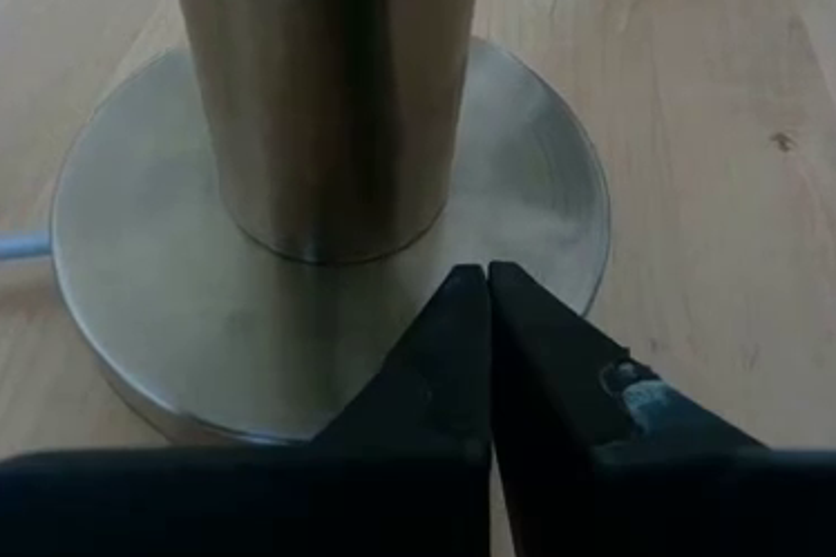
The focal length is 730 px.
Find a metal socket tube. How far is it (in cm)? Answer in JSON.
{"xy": [323, 12], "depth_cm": 8.5}
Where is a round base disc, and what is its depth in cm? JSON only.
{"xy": [244, 336], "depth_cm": 11.6}
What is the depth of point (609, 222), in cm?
14.2
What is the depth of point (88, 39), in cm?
17.6
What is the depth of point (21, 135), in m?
0.154
